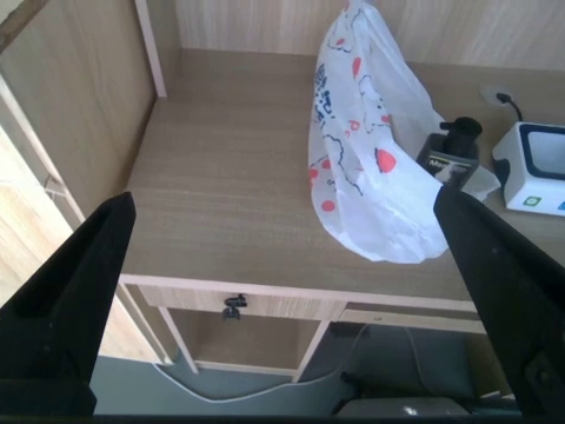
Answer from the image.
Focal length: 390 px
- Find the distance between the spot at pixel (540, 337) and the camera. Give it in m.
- 0.088 meters
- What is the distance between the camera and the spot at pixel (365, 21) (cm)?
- 48.4 centimeters
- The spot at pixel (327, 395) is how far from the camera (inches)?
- 39.0 inches
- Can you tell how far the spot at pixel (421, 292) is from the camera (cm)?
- 45.5 centimeters
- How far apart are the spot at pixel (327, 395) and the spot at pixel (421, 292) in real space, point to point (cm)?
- 65.2 centimeters
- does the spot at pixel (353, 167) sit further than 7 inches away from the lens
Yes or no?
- yes
